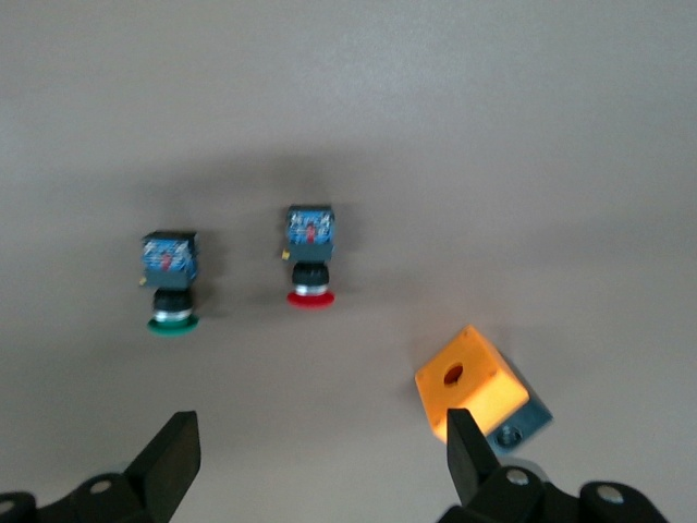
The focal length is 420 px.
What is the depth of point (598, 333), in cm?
38.4
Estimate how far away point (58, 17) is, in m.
0.281
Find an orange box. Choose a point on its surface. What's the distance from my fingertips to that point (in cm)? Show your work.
Where the fingertips would meet: pixel (323, 416), depth ≈ 16.4 cm
Orange box: pixel (478, 387), depth ≈ 31.1 cm
Forward = object depth − fingertip depth = 31.1 − 16.4 = 14.7 cm
Right of the fingertips ≈ 10.5 cm
Down from the fingertips ≈ 3.2 cm
Straight-line distance = √(forward² + right² + down²) = √(14.7² + 10.5² + 3.2²) = 18.3 cm
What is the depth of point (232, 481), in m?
0.421
